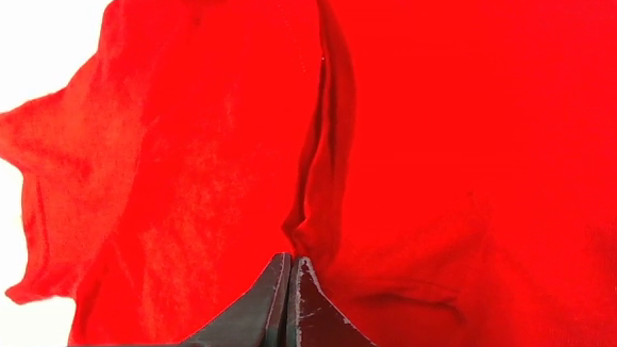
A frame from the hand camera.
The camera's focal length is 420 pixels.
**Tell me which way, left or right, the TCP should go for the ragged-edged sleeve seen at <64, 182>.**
I'm going with left.

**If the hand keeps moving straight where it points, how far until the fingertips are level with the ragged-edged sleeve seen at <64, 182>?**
Something like 12.2 cm.

